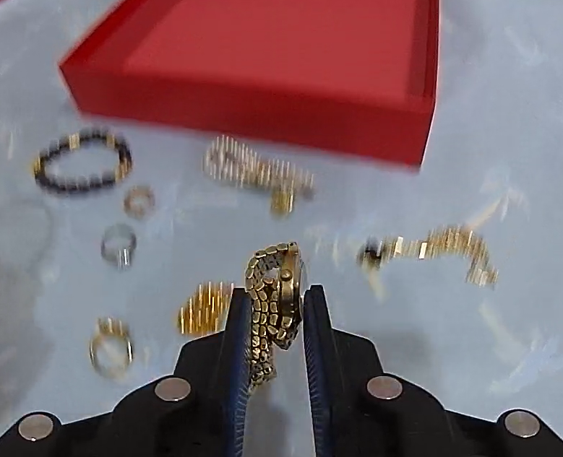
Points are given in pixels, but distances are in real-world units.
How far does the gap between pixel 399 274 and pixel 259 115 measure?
0.388 feet

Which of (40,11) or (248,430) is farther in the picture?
(40,11)

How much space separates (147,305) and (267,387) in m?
0.069

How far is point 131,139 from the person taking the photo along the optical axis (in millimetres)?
276

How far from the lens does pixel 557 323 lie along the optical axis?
0.183 metres

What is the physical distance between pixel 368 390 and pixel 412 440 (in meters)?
0.015

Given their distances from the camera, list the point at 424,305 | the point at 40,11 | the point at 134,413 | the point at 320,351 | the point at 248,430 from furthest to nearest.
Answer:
the point at 40,11 → the point at 424,305 → the point at 248,430 → the point at 320,351 → the point at 134,413

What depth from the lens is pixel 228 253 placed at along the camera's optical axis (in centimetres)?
22.1

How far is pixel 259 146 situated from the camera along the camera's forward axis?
0.874 ft

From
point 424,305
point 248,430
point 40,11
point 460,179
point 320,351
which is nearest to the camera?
point 320,351

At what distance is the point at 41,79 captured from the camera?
336 mm

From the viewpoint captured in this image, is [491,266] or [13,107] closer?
[491,266]

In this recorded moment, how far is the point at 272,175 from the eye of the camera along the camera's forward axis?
0.789ft

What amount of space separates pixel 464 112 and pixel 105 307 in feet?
0.816

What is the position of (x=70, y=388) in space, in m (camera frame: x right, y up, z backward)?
(-0.095, -0.074, -0.177)

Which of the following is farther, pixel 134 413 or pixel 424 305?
pixel 424 305

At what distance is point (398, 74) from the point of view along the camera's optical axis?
0.974ft

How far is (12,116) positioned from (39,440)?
1.072 feet

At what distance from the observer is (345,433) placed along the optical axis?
2.76 inches

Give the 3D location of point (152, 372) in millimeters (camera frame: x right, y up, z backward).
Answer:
(-56, -63, -183)

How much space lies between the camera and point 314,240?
22.3 cm

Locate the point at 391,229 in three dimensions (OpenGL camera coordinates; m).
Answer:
(0.056, -0.001, -0.224)

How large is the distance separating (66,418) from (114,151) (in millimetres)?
169
